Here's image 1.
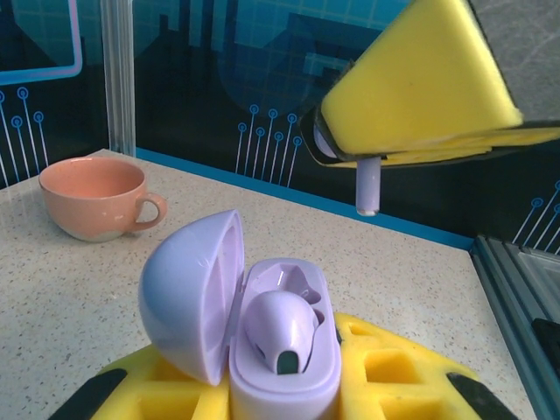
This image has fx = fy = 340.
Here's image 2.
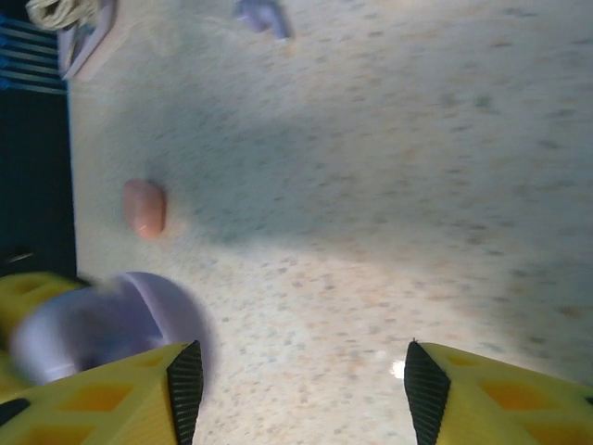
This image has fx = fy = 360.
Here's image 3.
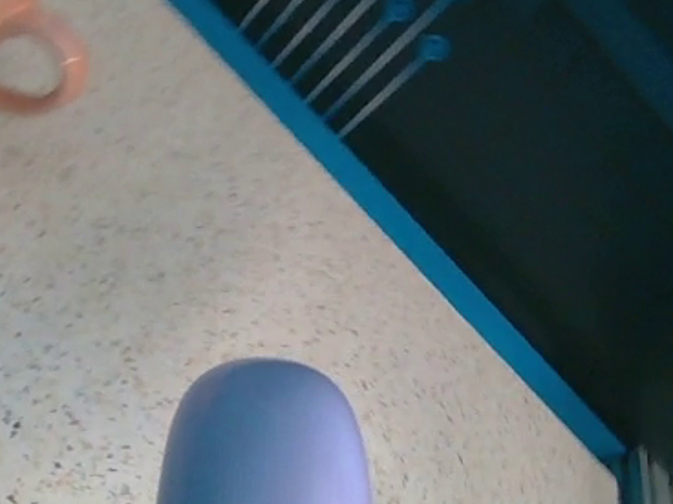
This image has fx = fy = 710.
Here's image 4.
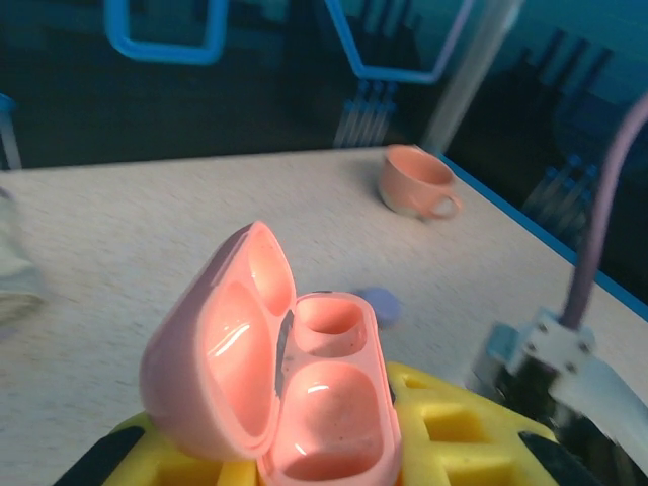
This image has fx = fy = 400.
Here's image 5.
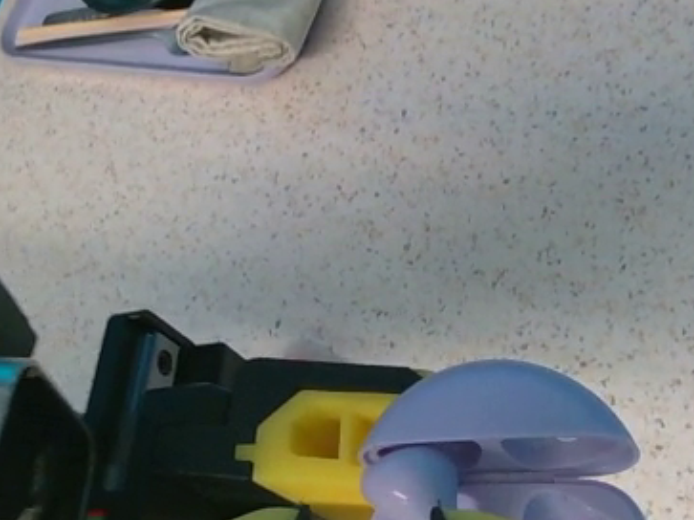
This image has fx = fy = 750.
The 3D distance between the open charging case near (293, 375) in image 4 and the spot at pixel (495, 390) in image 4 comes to 0.12 m.
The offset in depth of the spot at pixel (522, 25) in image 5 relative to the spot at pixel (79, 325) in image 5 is -0.07 m.
